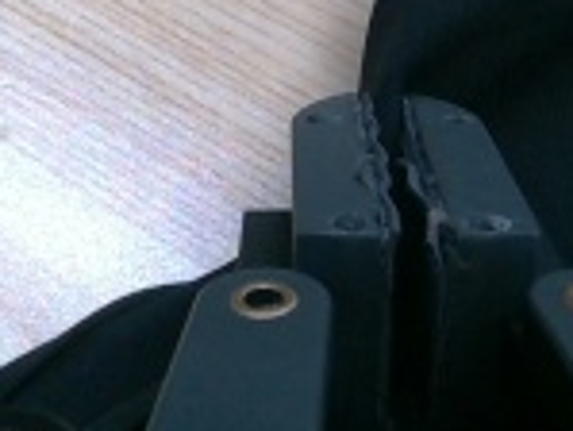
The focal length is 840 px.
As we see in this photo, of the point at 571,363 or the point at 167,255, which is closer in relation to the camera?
the point at 571,363

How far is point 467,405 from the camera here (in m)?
0.075

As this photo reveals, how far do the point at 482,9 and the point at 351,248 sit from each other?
5.3cm

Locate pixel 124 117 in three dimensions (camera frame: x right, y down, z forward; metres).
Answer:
(-0.023, -0.014, 0.119)

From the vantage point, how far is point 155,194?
0.375 ft

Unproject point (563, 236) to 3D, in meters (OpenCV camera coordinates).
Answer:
(0.033, 0.002, 0.100)

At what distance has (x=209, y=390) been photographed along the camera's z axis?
5.8cm

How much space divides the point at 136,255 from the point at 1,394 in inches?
1.25

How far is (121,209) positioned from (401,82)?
0.041 meters

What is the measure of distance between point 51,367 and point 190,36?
6.1cm

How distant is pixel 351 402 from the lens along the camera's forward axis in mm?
75

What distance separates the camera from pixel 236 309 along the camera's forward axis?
0.066 m

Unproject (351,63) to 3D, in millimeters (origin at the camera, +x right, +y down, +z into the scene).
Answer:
(9, -22, 119)

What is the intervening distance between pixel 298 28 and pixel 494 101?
0.035 meters

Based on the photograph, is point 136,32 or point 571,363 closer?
point 571,363

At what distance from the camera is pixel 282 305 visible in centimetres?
6.6

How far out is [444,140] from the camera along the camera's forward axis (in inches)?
3.38

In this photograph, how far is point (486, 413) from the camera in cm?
7.5

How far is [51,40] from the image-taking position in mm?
123

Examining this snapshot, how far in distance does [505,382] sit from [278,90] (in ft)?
0.207
